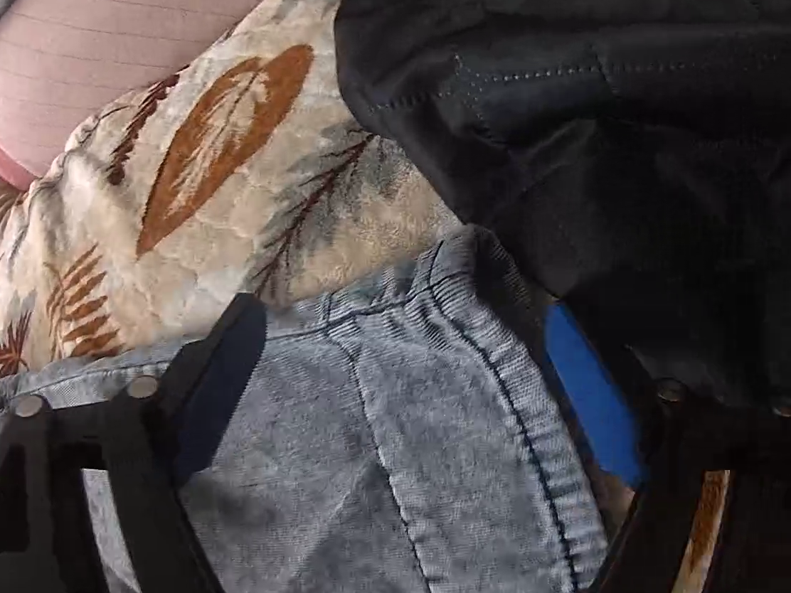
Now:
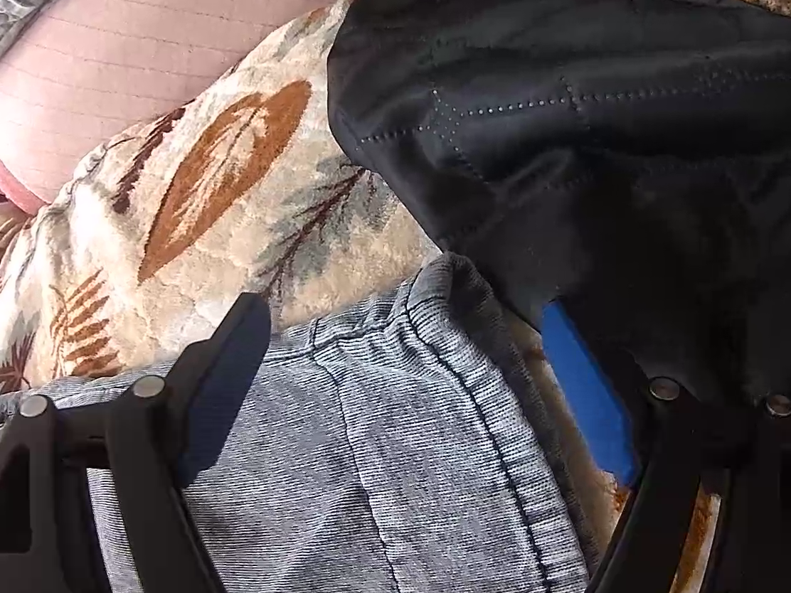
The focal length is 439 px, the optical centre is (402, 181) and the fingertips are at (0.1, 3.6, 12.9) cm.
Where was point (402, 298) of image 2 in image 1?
[424, 273]
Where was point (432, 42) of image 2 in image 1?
[449, 5]
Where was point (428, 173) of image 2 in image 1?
[449, 140]
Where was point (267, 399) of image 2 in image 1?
[278, 376]
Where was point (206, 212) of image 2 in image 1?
[206, 182]
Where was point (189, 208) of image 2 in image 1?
[188, 178]
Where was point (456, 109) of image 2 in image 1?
[479, 75]
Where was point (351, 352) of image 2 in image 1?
[369, 328]
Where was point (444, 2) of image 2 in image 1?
out of view
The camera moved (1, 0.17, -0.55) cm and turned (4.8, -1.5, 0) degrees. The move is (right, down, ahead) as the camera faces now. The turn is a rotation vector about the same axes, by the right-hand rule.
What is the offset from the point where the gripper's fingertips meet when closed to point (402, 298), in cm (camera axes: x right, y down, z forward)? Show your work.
In image 1: (424, 273)
Lens distortion: small
Without the rotation = (424, 273) rotated by (-4.8, 1.5, 0) degrees = (436, 312)
Parallax in x = 436 - 402 = 34 px
Pixels from centre = 436 - 402 = 34 px
Depth = (focal length * move right - pixels from centre * move ahead) / parallax = (439 * 1 - 34 * (-0.55)) / 34 = (439 - (-18.7)) / 34 = 457.7 / 34 = 13.5 cm
Right of the camera = (x - centre x) * depth / focal length = (402 - 402) * 13.5 / 439 = 0.0 cm
Down from the camera = (y - centre y) * depth / focal length = (298 - 181) * 13.5 / 439 = 3.6 cm
Offset = (right, down, depth) - fingertips = (0.0, 3.6, 13.5) - (0.1, 3.6, 12.9) = (-0.1, 0.0, 0.6) cm
Between the fingers? maybe
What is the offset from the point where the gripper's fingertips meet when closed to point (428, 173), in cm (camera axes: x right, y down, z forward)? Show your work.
In image 1: (449, 140)
Lens distortion: small
Without the rotation = (449, 140) rotated by (-4.8, 1.5, 0) degrees = (460, 177)
Parallax in x = 460 - 428 = 32 px
Pixels from centre = 460 - 402 = 58 px
Depth = (focal length * move right - pixels from centre * move ahead) / parallax = (439 * 1 - 58 * (-0.55)) / 32 = (439 - (-31.9)) / 32 = 470.9 / 32 = 14.7 cm
Right of the camera = (x - centre x) * depth / focal length = (428 - 402) * 14.7 / 439 = 0.9 cm
Down from the camera = (y - centre y) * depth / focal length = (173 - 181) * 14.7 / 439 = -0.3 cm
Offset = (right, down, depth) - fingertips = (0.9, -0.3, 14.7) - (0.1, 3.6, 12.9) = (0.8, -3.9, 1.8) cm
Between the fingers? no
